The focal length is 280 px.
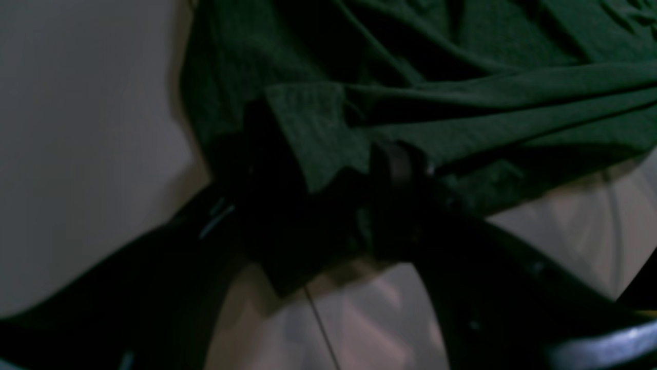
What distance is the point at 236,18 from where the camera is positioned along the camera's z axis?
0.400 feet

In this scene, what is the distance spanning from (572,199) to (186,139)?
0.25 metres

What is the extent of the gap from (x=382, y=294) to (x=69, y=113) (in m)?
0.17

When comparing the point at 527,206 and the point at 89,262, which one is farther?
the point at 527,206

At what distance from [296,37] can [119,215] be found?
0.11 metres

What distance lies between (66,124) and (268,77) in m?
0.08

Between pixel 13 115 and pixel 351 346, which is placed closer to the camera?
pixel 13 115

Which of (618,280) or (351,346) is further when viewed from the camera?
(618,280)

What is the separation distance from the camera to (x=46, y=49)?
0.11m

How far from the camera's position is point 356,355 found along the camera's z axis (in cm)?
14.8

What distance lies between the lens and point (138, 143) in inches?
4.73

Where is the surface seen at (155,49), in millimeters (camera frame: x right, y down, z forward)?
(-80, -62, 123)

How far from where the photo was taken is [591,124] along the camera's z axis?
0.16 metres

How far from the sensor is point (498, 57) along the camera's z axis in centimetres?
17.8

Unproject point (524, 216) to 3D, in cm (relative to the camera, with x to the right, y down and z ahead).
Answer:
(12.8, 1.9, 18.6)

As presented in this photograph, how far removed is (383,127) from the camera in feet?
0.42

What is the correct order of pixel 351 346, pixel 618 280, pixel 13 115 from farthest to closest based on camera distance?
pixel 618 280, pixel 351 346, pixel 13 115

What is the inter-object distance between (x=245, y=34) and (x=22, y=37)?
3.43 inches

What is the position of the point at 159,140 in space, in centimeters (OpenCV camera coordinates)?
(-7.7, -2.1, 12.3)

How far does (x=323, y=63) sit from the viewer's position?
13.3cm

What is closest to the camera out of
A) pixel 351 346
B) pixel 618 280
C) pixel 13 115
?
pixel 13 115

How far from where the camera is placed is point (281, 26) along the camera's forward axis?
0.13 m
